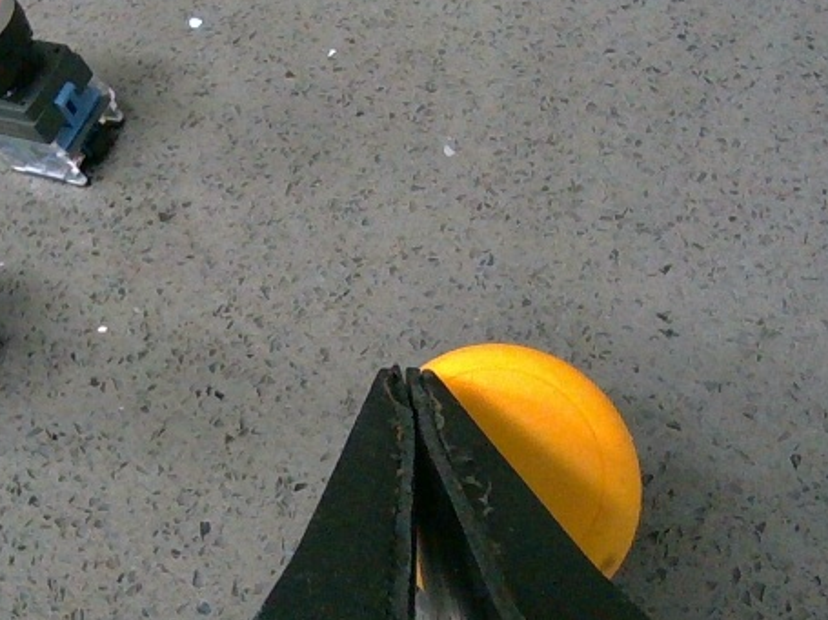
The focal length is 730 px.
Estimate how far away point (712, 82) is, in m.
0.22
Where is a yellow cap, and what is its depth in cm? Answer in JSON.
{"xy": [552, 424], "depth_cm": 10.2}
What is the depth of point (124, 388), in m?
0.20
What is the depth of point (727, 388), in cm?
17.6
